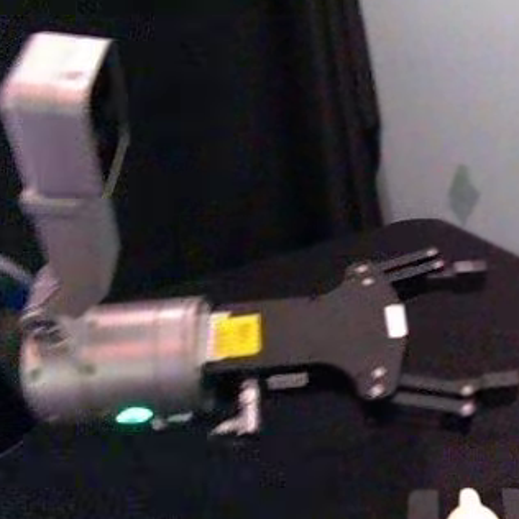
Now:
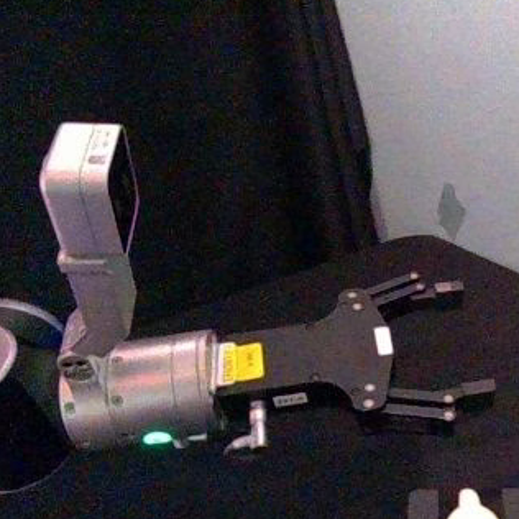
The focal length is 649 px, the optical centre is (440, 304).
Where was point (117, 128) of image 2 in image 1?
[102, 45]
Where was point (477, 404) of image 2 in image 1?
[499, 398]
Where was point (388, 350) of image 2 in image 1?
[400, 332]
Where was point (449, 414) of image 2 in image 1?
[467, 408]
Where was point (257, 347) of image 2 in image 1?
[253, 319]
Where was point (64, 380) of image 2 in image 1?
[31, 342]
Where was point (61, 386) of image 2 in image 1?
[27, 350]
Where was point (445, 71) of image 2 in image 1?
[467, 45]
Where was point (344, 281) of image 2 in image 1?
[350, 256]
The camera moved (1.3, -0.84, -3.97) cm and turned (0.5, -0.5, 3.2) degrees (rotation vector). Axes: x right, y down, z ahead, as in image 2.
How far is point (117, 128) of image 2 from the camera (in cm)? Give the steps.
Match in image 1: (102, 45)
Lens distortion: small
Without the rotation = (102, 45) rotated by (-0.5, 0.5, -3.2) degrees = (97, 72)
Disparity in y = 72 - 128 = -56 px
Pixels from centre = 72 - 304 = -232 px
Depth = (focal length * move down - pixels from centre * move ahead) / disparity = (649 * (-0.84) - (-232) * (-3.97)) / (-56) = (-545.16 - 921.04) / (-56) = -1466.2 / (-56) = 26.2 cm
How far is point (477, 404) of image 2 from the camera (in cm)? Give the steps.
Match in image 1: (499, 398)
Lens distortion: small
Without the rotation = (499, 398) rotated by (-0.5, 0.5, -3.2) degrees = (510, 400)
Disparity in x = 510 - 477 = 33 px
Pixels from centre = 510 - 440 = 70 px
Depth = (focal length * move right - pixels from centre * move ahead) / disparity = (649 * 1.3 - 70 * (-3.97)) / 33 = (843.7 - (-277.9)) / 33 = 1121.6 / 33 = 34.0 cm
